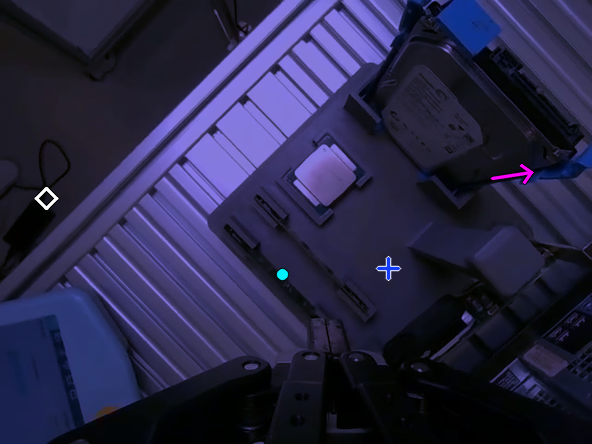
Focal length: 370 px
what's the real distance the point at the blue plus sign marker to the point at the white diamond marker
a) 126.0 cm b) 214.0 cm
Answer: a)
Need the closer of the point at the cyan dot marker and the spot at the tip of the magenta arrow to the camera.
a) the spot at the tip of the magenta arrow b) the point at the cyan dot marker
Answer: a)
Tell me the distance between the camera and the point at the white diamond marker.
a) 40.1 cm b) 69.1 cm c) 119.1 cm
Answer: c)
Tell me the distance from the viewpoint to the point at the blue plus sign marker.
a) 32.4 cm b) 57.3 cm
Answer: a)
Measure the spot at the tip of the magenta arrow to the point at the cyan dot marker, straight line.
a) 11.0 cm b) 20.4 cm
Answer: b)
